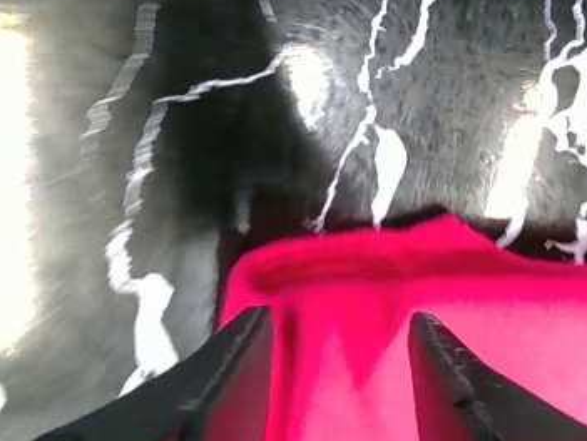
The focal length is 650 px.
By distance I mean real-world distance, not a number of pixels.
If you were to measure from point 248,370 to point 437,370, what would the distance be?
0.106ft

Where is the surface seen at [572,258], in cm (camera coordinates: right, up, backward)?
(8.9, -1.2, -19.9)

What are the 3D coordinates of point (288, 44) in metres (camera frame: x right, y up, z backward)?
(-0.001, 0.043, -0.160)

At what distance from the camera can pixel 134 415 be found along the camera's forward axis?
87mm

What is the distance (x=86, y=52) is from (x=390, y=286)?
9.2cm

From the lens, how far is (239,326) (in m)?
0.132

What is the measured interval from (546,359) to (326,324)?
6.6 centimetres

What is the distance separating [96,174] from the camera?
164 millimetres

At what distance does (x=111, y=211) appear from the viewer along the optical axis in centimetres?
16.8

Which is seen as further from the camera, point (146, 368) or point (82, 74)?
point (146, 368)

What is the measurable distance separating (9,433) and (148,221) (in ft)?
0.247

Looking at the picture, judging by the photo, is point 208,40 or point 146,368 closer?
point 208,40

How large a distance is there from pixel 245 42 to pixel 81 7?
3.7 centimetres

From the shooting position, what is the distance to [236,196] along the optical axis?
0.172 metres

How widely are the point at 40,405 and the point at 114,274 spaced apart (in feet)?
0.149

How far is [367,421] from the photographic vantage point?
17.5 centimetres

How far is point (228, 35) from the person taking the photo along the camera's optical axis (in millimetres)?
157

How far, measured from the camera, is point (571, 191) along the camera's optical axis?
190mm

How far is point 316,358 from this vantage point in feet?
0.540

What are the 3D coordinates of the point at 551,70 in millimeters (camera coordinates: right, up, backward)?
(71, 41, -174)
